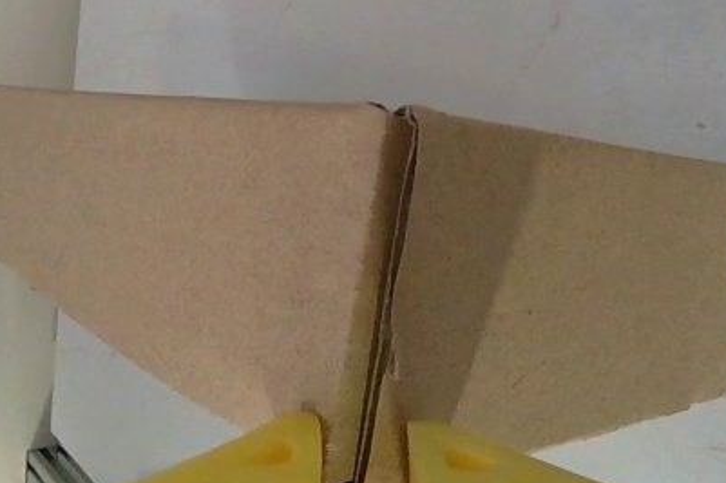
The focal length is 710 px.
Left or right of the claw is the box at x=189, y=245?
left
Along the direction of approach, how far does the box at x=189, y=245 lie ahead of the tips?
3.5 centimeters
